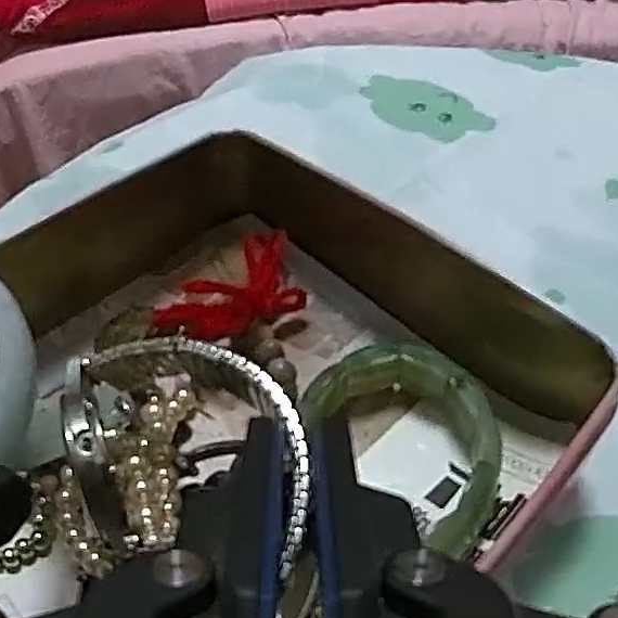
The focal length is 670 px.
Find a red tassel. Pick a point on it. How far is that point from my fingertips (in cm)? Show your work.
Where the fingertips would meet: at (294, 454), depth ≈ 12.9 cm
Red tassel: at (264, 296), depth ≈ 20.1 cm
Forward = object depth - fingertip depth = 20.1 - 12.9 = 7.2 cm
Right of the fingertips ≈ -0.9 cm
Down from the fingertips ≈ -2.9 cm
Straight-line distance = √(forward² + right² + down²) = √(7.2² + (-0.9)² + (-2.9)²) = 7.8 cm
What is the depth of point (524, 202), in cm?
24.7
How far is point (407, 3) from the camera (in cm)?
76.7
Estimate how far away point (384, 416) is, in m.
0.184
